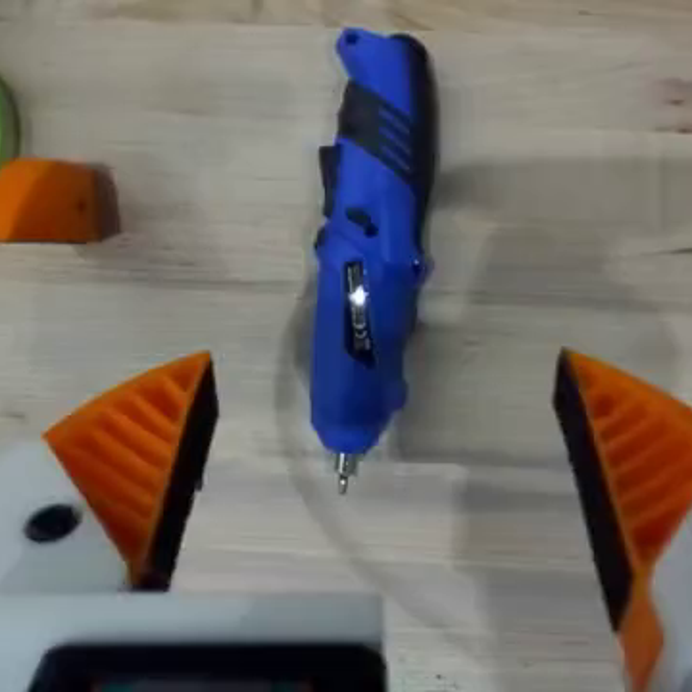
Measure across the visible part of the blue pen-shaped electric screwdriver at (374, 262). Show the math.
Physical span ≈ 5.4 cm
Endpoints: (317, 258), (428, 267)
Span in pixels = √((428 − 317)² + (267 − 258)²) = 111 px
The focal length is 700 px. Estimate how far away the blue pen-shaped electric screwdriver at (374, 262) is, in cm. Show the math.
Distance = focal length × physical span ÷ span in pixels = 700 × 5.4 ÷ 111 = 34.1 cm
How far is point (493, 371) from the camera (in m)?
0.375
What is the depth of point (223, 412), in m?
0.384
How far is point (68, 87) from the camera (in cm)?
36.5
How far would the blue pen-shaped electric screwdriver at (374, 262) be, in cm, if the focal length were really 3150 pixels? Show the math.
Distance = focal length × physical span ÷ span in pixels = 3150 × 5.4 ÷ 111 = 153.2 cm
